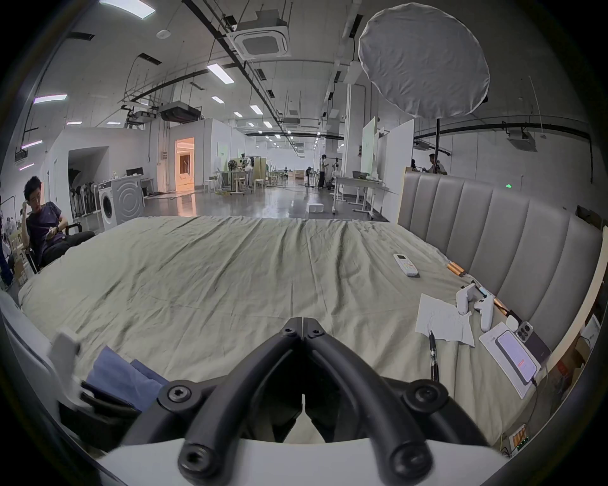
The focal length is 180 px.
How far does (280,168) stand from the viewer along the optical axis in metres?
6.863

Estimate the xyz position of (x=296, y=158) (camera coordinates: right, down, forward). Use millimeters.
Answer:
(-329, -3434, 6812)

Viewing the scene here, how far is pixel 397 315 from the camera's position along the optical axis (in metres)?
0.350

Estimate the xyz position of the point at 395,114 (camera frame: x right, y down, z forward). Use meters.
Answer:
(3.449, -4.842, 5.053)

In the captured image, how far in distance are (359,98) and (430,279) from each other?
6.562 m

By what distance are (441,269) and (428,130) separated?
9.682m

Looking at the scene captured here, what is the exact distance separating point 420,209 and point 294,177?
21.539 feet

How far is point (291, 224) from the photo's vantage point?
3.038ft

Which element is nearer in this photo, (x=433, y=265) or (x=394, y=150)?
(x=433, y=265)

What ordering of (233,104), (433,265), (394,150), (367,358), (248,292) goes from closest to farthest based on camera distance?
1. (367,358)
2. (248,292)
3. (433,265)
4. (394,150)
5. (233,104)

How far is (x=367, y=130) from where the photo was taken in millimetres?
3665

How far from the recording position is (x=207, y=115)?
5530 mm

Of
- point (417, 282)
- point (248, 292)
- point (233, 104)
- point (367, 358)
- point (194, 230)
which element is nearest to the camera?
point (367, 358)

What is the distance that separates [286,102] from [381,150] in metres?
5.525

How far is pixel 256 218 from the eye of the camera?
101.7cm

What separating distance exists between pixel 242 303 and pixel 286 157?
7360 mm

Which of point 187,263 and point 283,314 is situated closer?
point 283,314

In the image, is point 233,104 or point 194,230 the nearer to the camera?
point 194,230

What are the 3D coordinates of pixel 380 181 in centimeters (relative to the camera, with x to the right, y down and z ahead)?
(150.2, -121.5, 319.9)

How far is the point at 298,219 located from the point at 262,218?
0.672ft

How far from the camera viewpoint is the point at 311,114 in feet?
21.391

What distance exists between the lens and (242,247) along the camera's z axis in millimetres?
633

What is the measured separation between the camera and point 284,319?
337mm
